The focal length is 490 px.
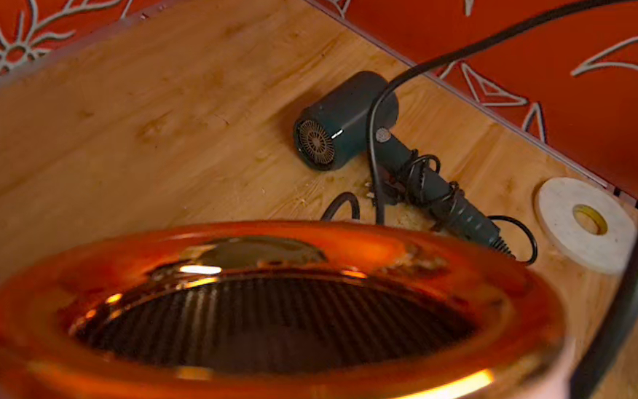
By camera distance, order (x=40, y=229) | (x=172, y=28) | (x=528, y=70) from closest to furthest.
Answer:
(x=40, y=229), (x=172, y=28), (x=528, y=70)

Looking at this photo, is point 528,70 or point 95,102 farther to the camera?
point 528,70

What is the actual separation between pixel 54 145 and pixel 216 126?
175mm

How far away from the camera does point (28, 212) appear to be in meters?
0.43

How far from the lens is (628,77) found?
668 millimetres

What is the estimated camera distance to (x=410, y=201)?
1.820ft

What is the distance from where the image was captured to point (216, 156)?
0.53 m

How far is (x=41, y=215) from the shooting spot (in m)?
0.43

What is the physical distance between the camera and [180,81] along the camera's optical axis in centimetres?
58.8

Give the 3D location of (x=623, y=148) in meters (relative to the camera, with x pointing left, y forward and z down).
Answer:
(-0.417, 0.718, -0.069)

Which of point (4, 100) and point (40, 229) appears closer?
point (40, 229)

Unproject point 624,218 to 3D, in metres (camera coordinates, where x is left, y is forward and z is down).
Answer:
(-0.369, 0.638, 0.019)

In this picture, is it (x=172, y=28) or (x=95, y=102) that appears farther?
(x=172, y=28)

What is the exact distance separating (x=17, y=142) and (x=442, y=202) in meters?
0.44

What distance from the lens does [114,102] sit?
540 millimetres

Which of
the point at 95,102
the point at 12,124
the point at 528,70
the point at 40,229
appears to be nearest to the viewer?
the point at 40,229

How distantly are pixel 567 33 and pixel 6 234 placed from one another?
0.70 meters

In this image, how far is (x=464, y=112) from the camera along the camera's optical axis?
0.70 metres

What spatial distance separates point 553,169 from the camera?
2.217 feet

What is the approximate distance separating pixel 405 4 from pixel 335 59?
16.6cm

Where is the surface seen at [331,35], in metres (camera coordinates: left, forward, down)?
(-0.016, 0.730, -0.232)

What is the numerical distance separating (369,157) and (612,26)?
0.36m

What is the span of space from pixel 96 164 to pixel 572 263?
52.9 cm
